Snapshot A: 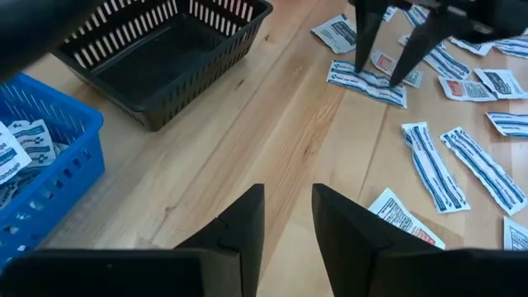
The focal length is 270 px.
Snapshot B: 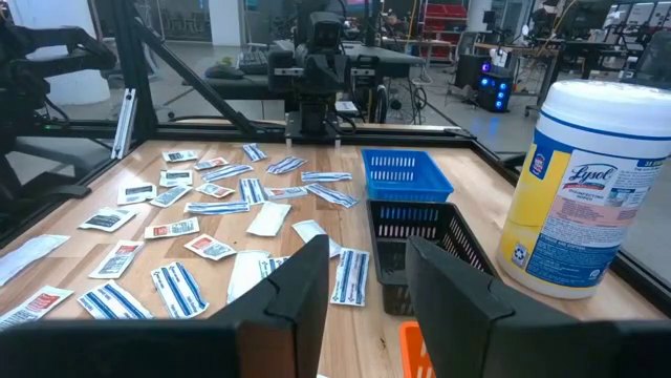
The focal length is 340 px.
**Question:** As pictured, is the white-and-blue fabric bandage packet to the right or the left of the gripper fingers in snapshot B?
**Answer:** left

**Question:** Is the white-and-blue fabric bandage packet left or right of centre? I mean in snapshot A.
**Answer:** right

